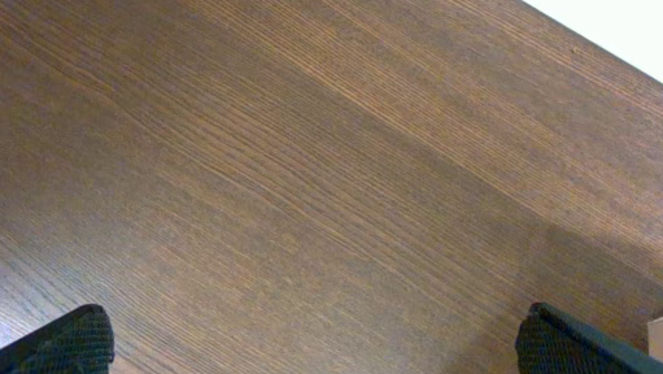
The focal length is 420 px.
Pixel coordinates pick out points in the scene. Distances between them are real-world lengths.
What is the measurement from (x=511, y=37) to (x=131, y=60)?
0.320 metres

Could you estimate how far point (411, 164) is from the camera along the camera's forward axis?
348 millimetres

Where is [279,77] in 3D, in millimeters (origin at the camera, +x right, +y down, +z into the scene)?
(-43, -91, 346)

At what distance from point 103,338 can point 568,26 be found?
1.332 feet

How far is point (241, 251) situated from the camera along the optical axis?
33.9cm

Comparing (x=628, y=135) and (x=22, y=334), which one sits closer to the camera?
(x=22, y=334)

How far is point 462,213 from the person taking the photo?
0.348m

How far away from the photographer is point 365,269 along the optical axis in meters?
0.343

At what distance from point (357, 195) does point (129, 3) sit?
0.818ft

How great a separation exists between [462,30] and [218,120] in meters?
0.218

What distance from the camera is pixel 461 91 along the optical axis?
35.2cm

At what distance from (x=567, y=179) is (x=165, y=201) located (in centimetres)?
33.2

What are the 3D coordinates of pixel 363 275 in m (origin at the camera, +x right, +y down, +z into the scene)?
(0.026, 0.071, 0.342)

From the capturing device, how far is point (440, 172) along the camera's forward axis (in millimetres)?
349

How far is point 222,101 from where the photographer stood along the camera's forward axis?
1.126ft

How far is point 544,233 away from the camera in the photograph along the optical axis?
35.1 cm

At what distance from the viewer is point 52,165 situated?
1.098ft

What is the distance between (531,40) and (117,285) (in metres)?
0.397

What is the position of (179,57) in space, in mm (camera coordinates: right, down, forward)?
(-126, -107, 343)
